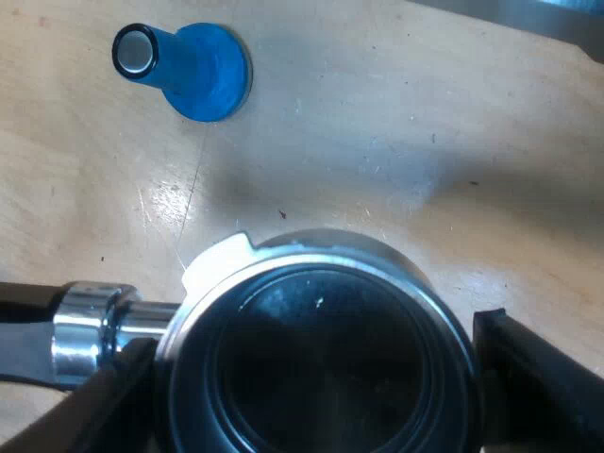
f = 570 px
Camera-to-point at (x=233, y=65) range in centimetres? 29.6 cm
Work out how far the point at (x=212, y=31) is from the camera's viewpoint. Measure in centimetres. 29.8 cm
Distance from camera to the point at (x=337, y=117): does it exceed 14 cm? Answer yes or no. yes
